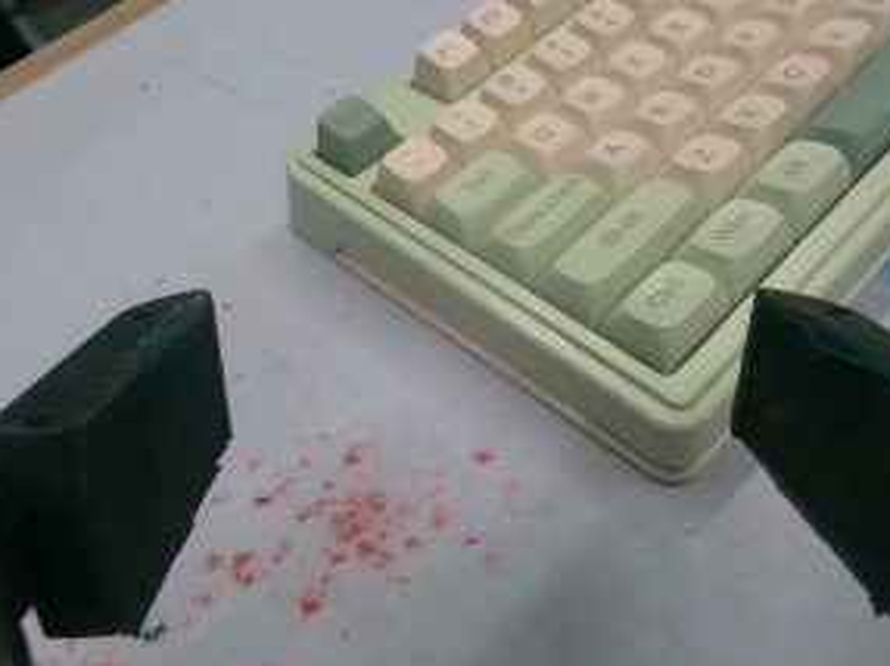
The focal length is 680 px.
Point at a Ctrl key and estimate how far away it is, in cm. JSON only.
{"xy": [670, 312], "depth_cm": 13.5}
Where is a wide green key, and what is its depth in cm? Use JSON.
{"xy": [882, 101], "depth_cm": 15.8}
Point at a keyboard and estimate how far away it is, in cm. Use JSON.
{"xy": [623, 160], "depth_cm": 16.2}
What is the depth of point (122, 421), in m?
0.074
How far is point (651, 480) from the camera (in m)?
0.145
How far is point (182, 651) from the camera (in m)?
0.145
